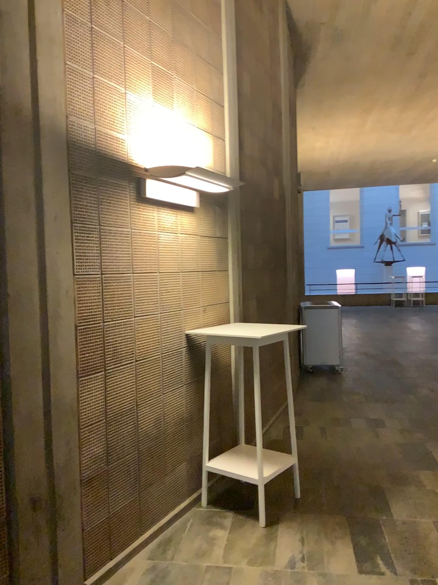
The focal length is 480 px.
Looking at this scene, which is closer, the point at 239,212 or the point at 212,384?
the point at 212,384

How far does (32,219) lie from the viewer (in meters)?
2.10

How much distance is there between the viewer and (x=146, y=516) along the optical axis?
2.84 m

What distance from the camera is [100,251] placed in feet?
8.30

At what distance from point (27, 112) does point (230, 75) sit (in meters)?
2.28

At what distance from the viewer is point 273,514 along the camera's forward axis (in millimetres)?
3078

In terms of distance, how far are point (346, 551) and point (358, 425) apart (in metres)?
2.17

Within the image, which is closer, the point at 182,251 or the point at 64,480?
the point at 64,480

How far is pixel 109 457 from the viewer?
257 cm

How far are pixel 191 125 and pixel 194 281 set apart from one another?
1.08 m

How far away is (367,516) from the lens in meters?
3.04

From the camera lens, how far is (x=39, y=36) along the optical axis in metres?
2.14

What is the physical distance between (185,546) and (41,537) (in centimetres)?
94

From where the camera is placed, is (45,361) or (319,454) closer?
(45,361)

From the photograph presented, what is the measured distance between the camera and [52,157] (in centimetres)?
221

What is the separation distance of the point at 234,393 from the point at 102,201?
1.82m

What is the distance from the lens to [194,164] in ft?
11.2

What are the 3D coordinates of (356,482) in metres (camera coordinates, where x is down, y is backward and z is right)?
(1.42, -3.51, 1.00)

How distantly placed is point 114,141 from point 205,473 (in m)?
2.28

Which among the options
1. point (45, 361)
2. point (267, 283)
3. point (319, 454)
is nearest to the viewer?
point (45, 361)

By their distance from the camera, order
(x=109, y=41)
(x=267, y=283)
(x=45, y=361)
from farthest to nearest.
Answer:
(x=267, y=283), (x=109, y=41), (x=45, y=361)

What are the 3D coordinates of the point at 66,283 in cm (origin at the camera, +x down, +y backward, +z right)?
(-1, -229, -72)

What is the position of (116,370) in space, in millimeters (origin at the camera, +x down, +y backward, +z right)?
(457, -2631, -553)
